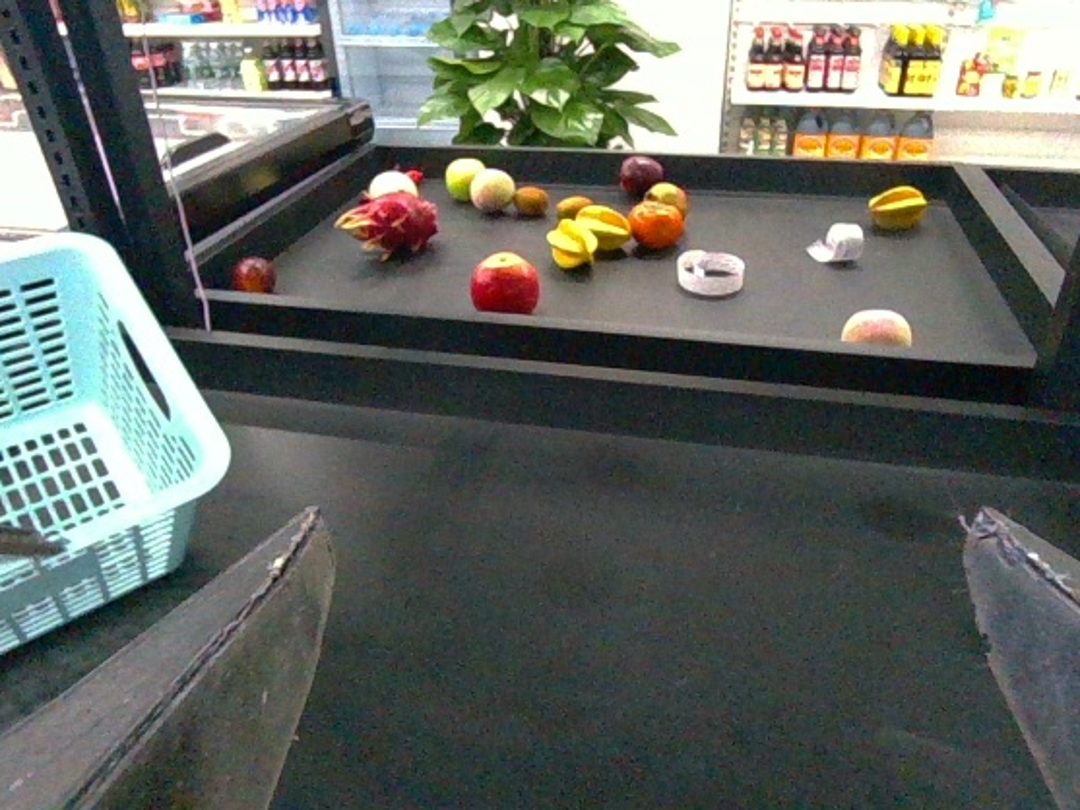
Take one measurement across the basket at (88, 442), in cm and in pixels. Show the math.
Actual size ≈ 31.8 cm
Opposite edges: (89, 237), (89, 611)
Apparent size = 611 - 237 = 374 px
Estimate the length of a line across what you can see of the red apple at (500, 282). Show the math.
Actual size ≈ 9.0 cm
Opposite edges: (472, 282), (538, 282)
Apparent size = 538 - 472 = 66 px
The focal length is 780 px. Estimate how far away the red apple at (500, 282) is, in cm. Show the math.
Distance = focal length * actual size / apparent size = 780 * 9.0 / 66 = 106.4 cm
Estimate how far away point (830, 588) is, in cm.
64.7
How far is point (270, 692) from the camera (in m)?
0.08
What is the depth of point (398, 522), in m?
0.73
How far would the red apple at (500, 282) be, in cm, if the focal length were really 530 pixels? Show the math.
Distance = focal length * actual size / apparent size = 530 * 9.0 / 66 = 72.3 cm
